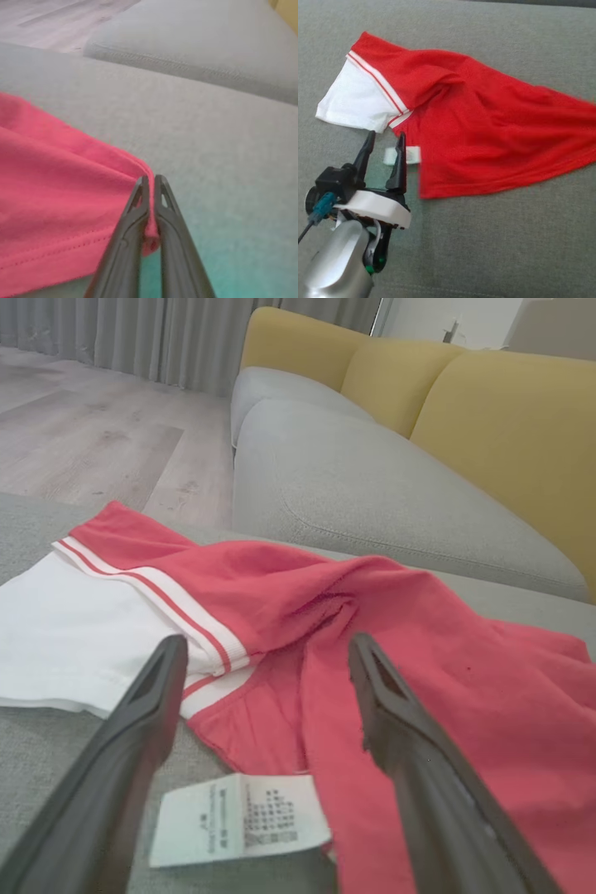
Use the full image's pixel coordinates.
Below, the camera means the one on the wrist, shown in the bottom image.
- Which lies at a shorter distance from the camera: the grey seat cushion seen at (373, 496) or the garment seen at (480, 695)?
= garment
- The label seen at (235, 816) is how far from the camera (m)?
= 0.14
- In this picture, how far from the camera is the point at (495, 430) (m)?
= 1.11
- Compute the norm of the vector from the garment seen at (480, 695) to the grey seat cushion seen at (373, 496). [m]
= 0.51
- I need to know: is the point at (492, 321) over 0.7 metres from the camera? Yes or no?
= yes
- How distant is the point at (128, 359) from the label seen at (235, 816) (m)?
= 3.75
